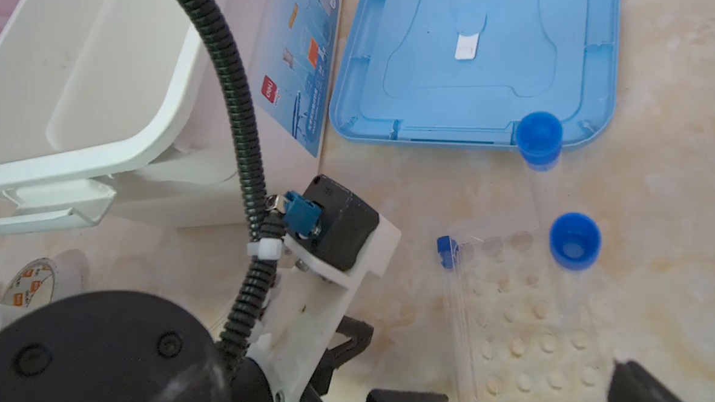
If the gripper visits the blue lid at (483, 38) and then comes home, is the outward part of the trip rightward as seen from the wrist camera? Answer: Yes.
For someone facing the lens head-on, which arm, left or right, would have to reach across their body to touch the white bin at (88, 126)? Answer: Left.
